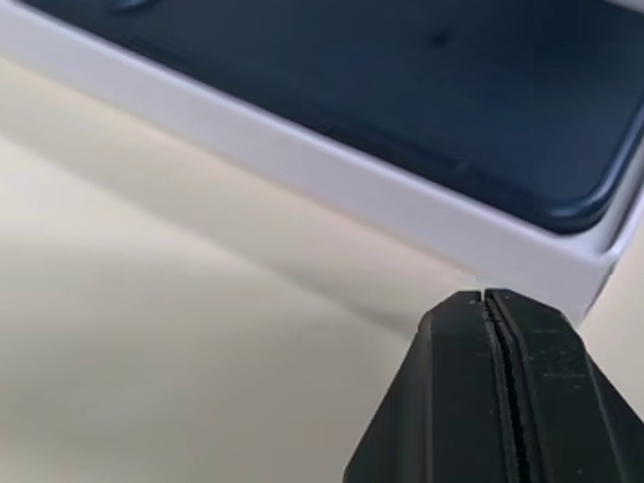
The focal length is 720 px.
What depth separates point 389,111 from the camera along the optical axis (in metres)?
0.149

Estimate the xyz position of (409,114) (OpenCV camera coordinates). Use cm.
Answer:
(1.9, -2.6, 14.8)

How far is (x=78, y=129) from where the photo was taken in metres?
0.179

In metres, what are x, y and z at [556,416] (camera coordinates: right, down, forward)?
(0.022, 0.016, 0.064)

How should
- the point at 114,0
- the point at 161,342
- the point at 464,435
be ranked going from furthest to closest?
the point at 114,0 → the point at 161,342 → the point at 464,435

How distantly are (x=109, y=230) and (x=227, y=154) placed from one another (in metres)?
0.031

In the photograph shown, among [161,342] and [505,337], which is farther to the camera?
[161,342]

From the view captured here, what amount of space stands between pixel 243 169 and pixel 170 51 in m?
0.030

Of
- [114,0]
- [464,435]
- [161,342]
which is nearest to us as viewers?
[464,435]

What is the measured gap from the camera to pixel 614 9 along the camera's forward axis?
17.1 centimetres

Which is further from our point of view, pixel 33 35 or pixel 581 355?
pixel 33 35

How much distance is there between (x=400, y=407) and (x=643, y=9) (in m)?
0.147

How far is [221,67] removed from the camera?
0.160m

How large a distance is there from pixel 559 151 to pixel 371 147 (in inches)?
1.52

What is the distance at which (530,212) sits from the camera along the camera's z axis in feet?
0.446

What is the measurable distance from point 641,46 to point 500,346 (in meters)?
0.119

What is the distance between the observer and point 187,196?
6.47 inches

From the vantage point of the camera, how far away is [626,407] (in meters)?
0.068

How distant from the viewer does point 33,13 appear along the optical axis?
6.99 inches

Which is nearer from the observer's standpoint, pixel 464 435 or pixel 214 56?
pixel 464 435

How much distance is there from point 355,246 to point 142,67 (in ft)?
0.206

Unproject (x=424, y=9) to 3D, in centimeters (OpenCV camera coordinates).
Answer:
(2.5, -5.6, 17.1)

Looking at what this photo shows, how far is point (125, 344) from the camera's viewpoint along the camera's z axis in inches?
5.60
